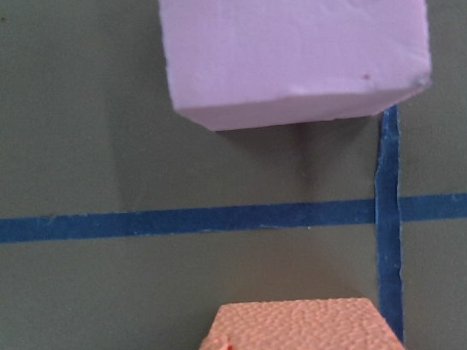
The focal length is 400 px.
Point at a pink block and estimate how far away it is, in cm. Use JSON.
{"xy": [253, 61], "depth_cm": 9.5}
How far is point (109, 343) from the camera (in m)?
0.16
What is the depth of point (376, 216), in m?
0.16
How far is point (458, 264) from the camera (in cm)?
15.8
